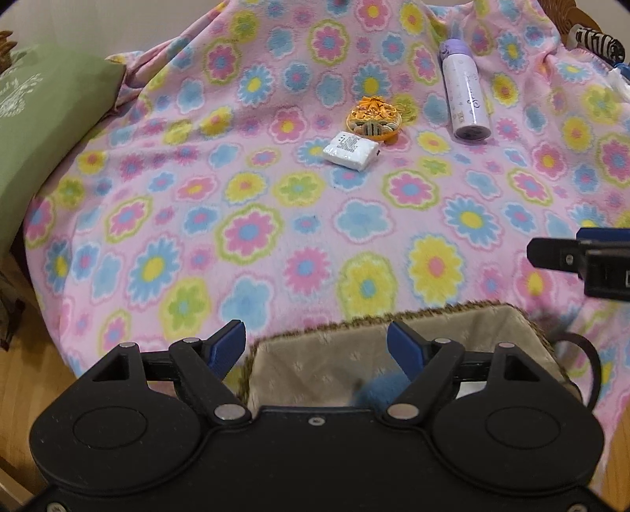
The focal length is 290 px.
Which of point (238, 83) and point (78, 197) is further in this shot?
point (238, 83)

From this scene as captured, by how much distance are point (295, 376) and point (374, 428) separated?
18.2 centimetres

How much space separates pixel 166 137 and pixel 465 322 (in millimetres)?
476

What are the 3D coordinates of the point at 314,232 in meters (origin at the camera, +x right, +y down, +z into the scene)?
(-0.003, -0.023, 0.279)

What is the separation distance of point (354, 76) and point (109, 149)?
407 millimetres

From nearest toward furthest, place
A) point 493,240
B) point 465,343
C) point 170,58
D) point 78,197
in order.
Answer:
point 465,343, point 493,240, point 78,197, point 170,58

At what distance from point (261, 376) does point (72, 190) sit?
0.375 metres

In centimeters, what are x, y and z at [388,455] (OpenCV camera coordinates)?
(1.4, 3.9, 4.6)

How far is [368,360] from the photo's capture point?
0.736 feet

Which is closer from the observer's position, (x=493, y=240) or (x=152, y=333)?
(x=152, y=333)

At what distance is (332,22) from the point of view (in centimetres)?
35.8

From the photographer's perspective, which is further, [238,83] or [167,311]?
[238,83]

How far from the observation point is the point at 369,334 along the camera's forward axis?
0.702 ft

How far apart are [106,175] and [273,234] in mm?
298

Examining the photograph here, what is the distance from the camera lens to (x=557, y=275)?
0.225 m

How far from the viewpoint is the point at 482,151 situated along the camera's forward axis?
377 millimetres

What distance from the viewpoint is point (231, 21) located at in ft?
1.118

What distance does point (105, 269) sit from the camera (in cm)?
26.6

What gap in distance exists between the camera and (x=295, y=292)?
23.4 centimetres

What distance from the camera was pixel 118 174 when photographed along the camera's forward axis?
0.353 metres

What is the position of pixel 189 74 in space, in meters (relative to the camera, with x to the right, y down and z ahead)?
(-0.215, -0.307, 0.391)

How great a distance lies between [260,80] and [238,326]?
41.9cm

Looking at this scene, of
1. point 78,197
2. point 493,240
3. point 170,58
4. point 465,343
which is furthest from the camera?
point 170,58
